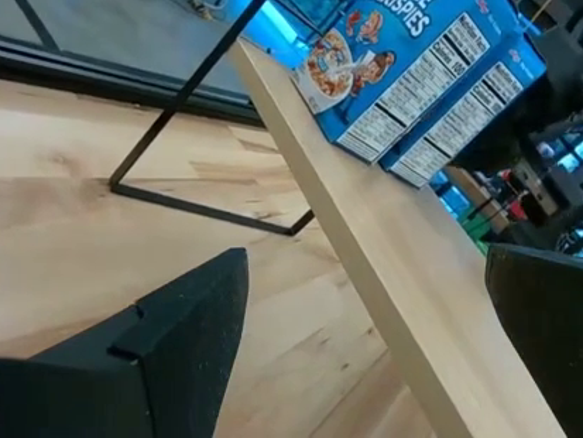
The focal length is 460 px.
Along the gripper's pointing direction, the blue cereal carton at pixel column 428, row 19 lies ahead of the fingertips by 0.165 metres.
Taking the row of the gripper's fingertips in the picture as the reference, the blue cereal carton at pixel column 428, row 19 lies above it.
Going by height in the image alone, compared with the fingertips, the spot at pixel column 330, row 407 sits lower.
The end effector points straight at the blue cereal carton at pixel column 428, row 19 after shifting 0.045 metres right and 0.057 metres up.
